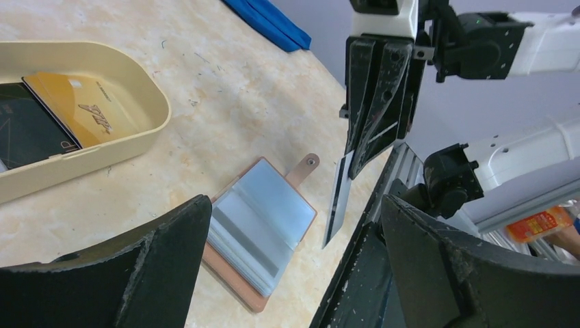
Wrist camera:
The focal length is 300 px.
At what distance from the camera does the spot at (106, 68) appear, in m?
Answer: About 0.278 metres
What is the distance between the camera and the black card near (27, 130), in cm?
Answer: About 21.1 centimetres
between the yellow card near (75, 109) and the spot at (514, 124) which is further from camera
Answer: The spot at (514, 124)
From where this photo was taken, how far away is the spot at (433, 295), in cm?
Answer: About 9.2 centimetres
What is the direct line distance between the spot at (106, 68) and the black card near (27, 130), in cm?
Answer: About 9.6 centimetres
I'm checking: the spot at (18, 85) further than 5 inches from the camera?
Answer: Yes
